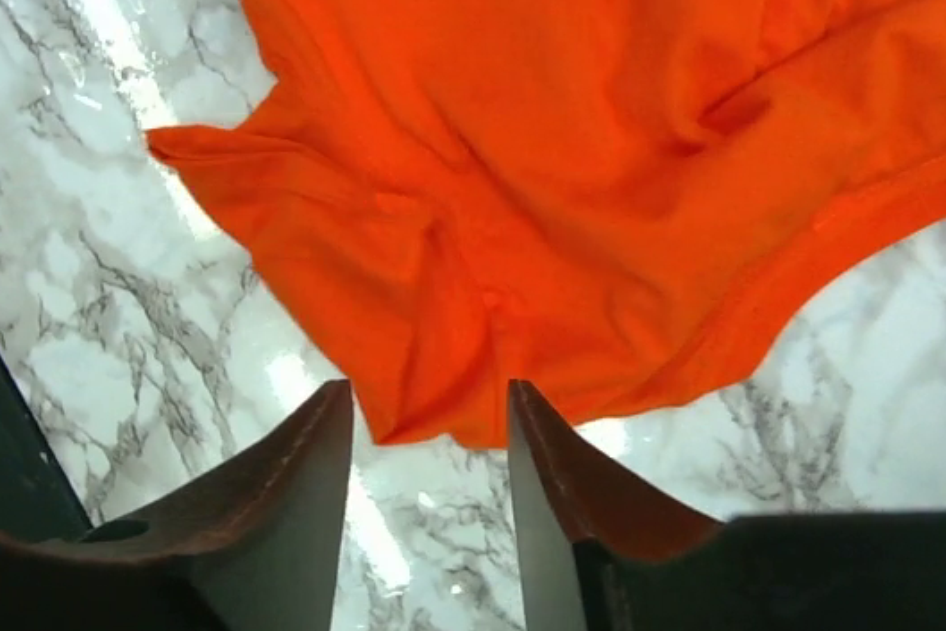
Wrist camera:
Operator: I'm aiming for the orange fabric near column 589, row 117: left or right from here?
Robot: right
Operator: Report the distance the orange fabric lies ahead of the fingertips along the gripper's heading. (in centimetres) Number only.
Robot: 19.2
